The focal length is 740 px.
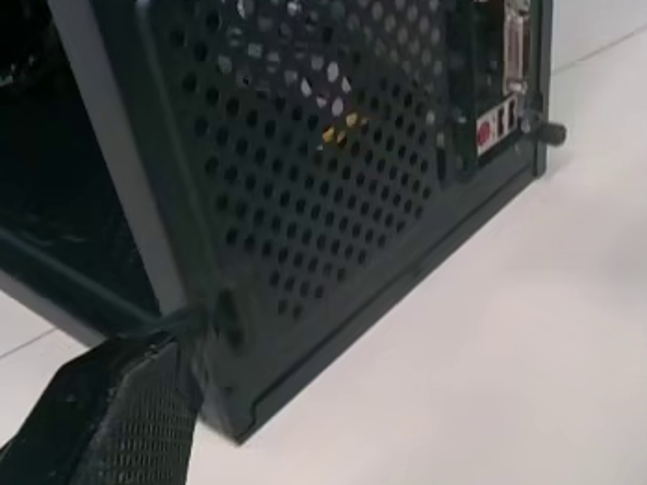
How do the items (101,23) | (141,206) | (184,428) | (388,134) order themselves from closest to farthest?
(184,428)
(101,23)
(141,206)
(388,134)

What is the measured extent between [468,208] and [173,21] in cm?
15.8

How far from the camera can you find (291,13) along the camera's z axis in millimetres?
199

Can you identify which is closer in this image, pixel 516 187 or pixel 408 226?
pixel 408 226

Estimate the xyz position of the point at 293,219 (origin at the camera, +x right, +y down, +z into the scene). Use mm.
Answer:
(-8, -7, 219)

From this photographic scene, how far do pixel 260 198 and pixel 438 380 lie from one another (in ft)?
0.278

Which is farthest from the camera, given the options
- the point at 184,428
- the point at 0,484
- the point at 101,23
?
the point at 101,23

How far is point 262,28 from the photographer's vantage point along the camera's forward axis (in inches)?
7.58

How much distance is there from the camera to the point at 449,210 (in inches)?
11.21

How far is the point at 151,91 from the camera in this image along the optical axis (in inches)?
6.78

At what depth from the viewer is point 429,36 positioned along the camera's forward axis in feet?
0.797

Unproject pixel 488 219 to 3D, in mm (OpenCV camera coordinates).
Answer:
(71, -10, 309)

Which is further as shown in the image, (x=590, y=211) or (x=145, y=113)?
(x=590, y=211)

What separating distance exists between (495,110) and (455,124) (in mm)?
28

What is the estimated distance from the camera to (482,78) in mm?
273

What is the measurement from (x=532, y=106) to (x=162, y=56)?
18.6 cm

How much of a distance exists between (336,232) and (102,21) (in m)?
0.101

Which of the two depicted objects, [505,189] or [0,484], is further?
[505,189]

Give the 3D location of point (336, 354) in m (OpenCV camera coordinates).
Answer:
(0.005, 0.039, 0.252)

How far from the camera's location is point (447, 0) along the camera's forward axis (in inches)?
9.61

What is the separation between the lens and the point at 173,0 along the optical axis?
0.170 meters

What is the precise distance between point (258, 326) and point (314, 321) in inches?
0.99

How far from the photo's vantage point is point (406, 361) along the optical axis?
9.71 inches
